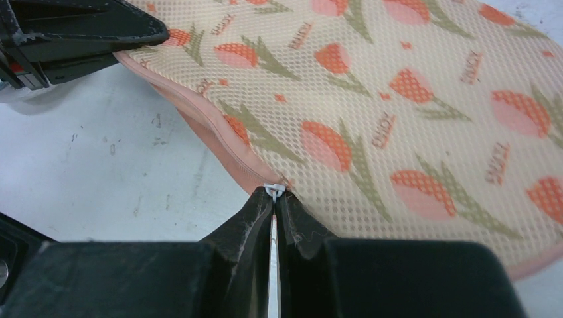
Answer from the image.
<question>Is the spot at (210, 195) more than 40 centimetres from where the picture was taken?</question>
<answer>no</answer>
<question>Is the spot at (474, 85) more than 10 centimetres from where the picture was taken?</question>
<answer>yes</answer>
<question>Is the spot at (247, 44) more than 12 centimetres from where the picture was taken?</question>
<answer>yes</answer>
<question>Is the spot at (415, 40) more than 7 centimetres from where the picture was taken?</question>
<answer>yes</answer>
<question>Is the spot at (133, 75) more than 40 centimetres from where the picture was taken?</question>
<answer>no</answer>
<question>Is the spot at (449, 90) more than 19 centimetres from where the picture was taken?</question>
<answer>no</answer>
